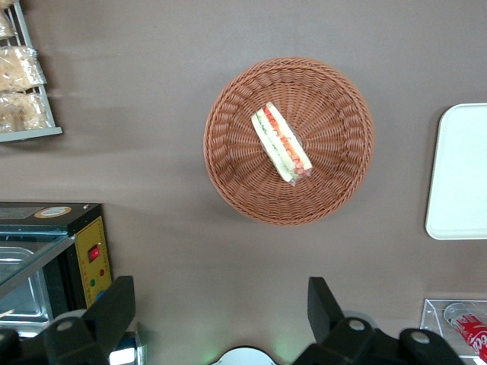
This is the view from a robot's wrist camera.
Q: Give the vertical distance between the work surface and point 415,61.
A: It's 0.0 centimetres up.
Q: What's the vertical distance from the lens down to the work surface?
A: The camera is at 56.8 centimetres.
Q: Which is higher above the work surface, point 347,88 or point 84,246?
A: Point 84,246 is higher.
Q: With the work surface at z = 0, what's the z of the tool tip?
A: I'd estimate 42.6 centimetres.
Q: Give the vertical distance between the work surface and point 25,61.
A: Its height is 3.0 centimetres.
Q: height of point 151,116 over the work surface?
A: It's 0.0 centimetres up.
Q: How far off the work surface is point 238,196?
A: Its height is 4.1 centimetres.
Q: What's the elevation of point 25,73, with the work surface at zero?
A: It's 3.2 centimetres up.
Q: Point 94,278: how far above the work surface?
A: Its height is 7.2 centimetres.
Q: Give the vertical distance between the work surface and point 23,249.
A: It's 13.3 centimetres up.
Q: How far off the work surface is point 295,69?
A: It's 5.2 centimetres up.
